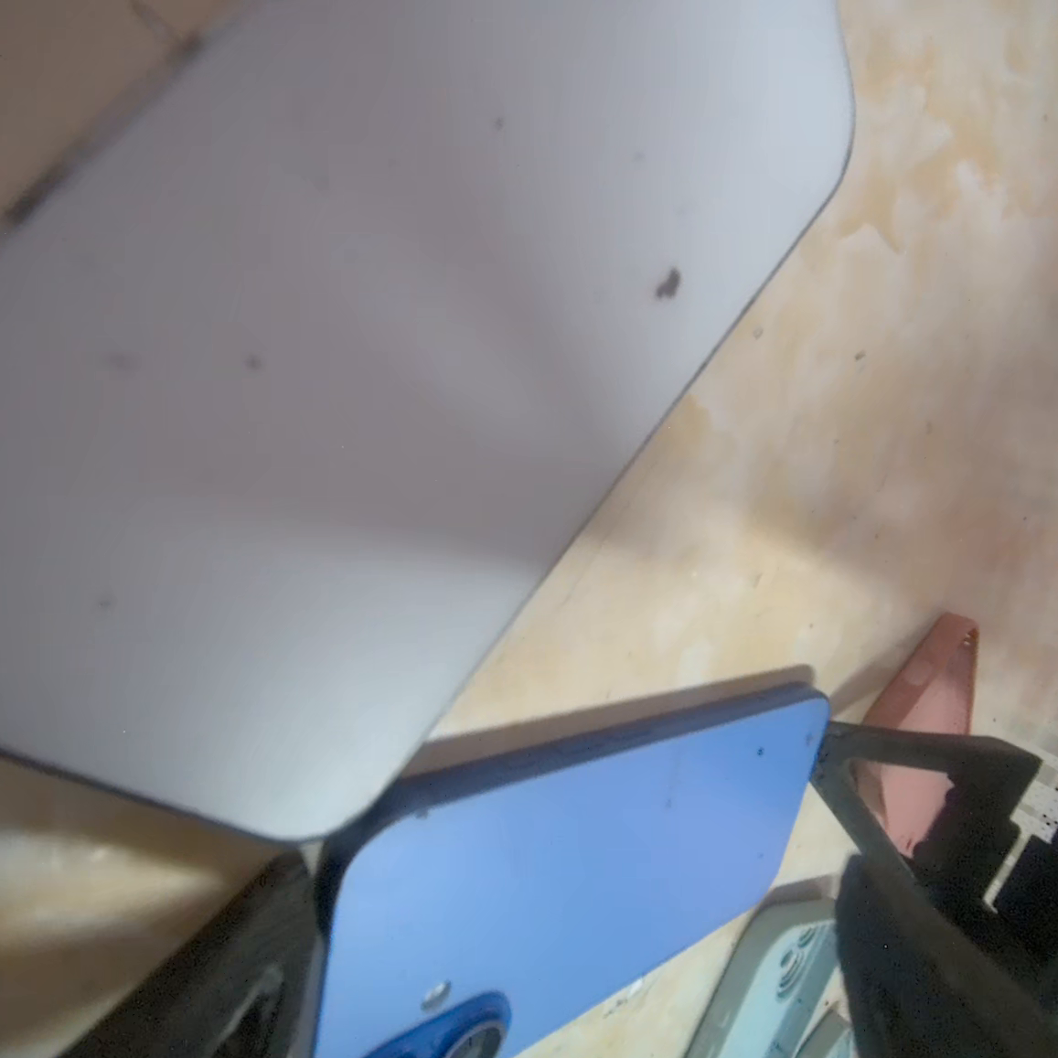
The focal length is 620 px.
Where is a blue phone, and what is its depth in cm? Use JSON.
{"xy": [529, 874], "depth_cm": 12.0}
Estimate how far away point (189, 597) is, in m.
0.07
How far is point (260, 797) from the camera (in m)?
0.08
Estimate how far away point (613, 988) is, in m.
0.15
